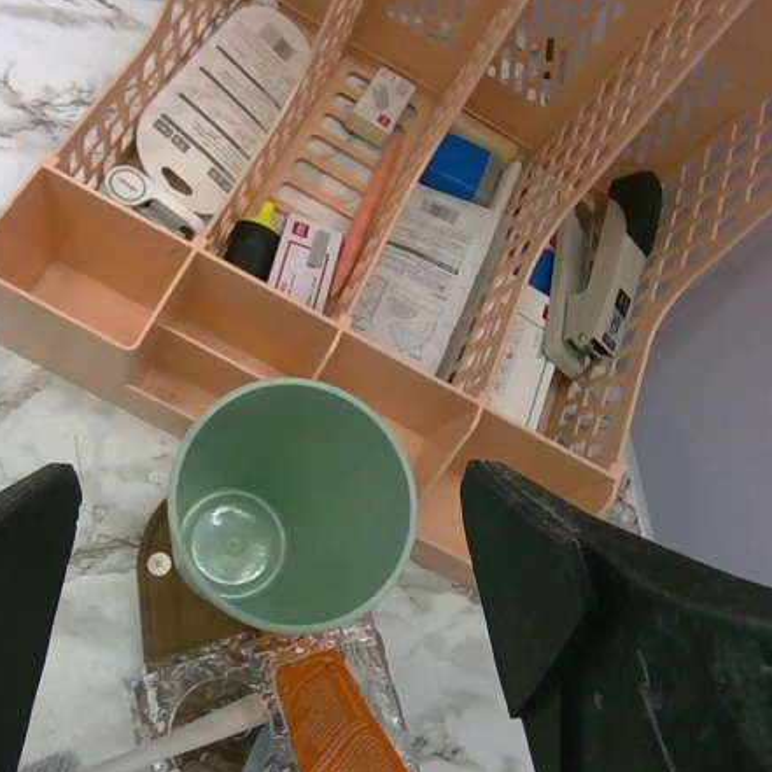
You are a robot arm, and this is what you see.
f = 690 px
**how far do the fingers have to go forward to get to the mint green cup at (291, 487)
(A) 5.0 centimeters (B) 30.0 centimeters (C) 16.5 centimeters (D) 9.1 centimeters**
(D)

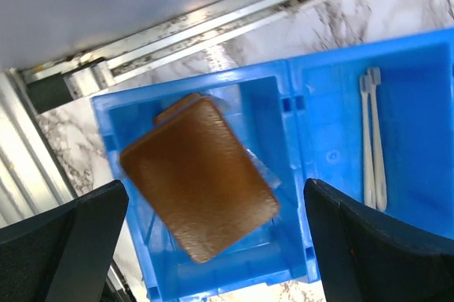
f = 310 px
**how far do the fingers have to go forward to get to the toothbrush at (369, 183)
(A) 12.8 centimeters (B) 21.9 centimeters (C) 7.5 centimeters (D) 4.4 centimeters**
(A)

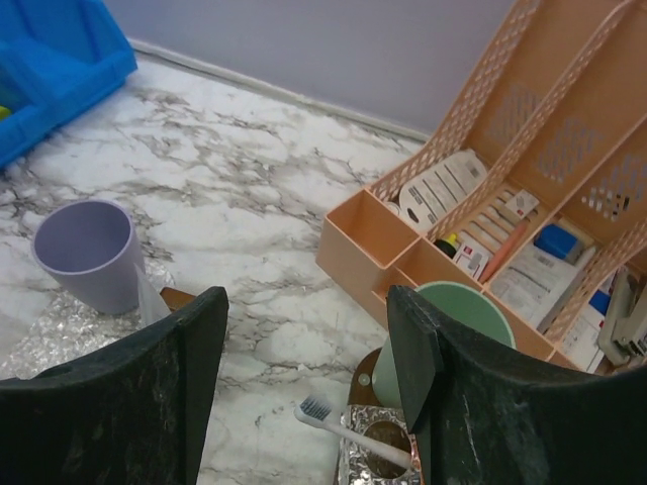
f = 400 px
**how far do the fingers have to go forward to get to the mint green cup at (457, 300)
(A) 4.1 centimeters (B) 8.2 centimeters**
(B)

